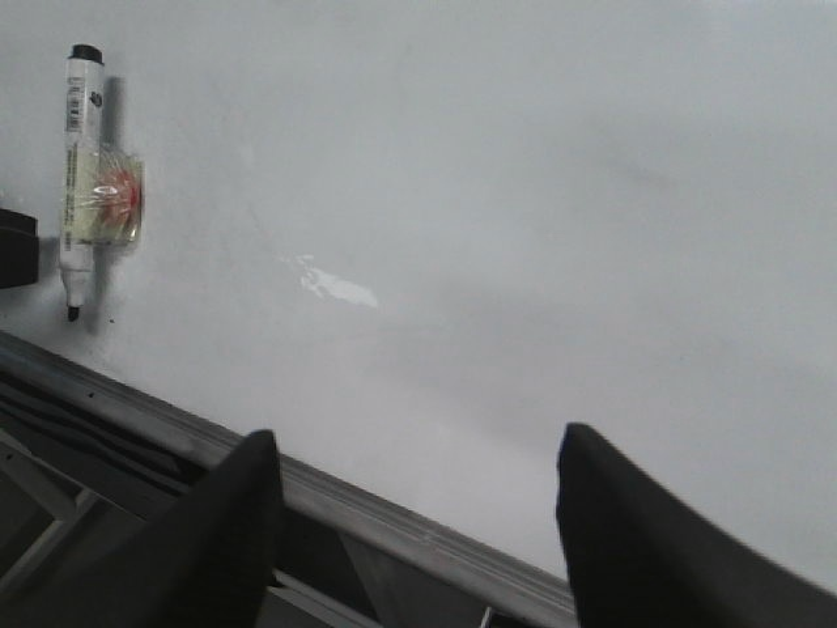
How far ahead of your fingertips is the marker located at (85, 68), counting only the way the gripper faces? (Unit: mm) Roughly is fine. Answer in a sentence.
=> The marker is 232 mm ahead.
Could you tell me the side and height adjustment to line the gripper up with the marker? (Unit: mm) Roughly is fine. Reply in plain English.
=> Needs 159 mm left and 66 mm up to point at the marker.
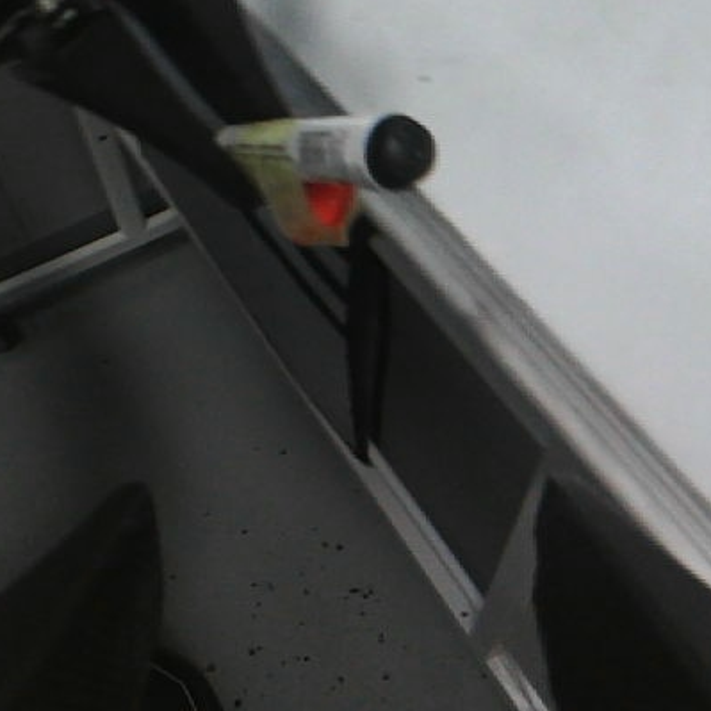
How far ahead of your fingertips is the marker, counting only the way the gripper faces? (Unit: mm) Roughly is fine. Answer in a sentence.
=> The marker is 112 mm ahead.
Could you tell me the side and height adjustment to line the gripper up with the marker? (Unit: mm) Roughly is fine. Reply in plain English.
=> Needs 11 mm left and 29 mm up to point at the marker.
